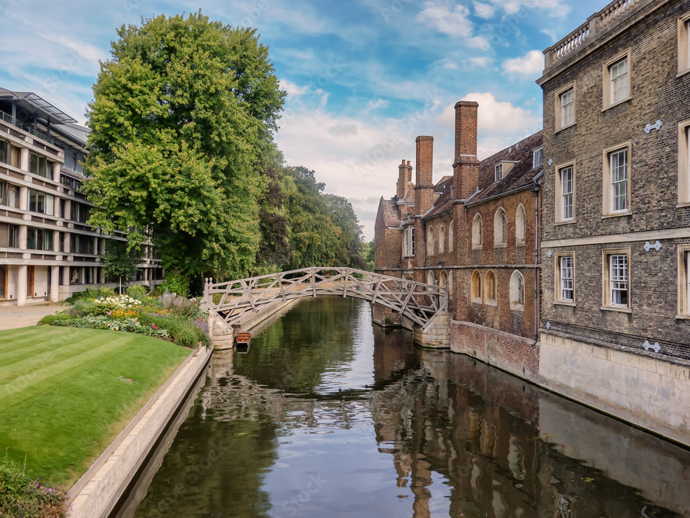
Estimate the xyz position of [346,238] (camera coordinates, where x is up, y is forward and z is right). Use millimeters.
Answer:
(3142, 74750, 245)

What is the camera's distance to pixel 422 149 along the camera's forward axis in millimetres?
32652

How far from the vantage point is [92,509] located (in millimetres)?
7773

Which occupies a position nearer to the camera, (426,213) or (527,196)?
(527,196)

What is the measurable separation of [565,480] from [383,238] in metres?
30.4

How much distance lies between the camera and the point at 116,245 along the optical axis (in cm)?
3398

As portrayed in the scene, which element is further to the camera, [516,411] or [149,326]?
[149,326]

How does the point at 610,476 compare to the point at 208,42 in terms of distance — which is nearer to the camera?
the point at 610,476

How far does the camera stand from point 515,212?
71.4 feet

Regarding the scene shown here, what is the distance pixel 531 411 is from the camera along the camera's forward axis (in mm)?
15807

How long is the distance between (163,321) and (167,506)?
12.7m

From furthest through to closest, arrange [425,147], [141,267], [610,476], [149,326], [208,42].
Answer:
[141,267] → [425,147] → [208,42] → [149,326] → [610,476]

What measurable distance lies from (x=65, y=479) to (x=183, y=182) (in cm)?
1890

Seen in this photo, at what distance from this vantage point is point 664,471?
1080 centimetres

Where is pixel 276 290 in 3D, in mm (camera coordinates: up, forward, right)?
(-1777, 27472, -3908)

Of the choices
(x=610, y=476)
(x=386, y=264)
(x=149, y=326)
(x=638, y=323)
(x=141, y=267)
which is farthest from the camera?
(x=141, y=267)

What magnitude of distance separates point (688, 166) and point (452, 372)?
12.9 m

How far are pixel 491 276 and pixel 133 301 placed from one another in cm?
1738

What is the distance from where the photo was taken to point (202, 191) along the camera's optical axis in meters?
24.9

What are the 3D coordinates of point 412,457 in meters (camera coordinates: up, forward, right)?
(-5.06, 12.23, 1.72)

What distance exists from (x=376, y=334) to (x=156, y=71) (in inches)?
860

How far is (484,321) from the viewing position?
24.5 m

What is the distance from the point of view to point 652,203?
530 inches
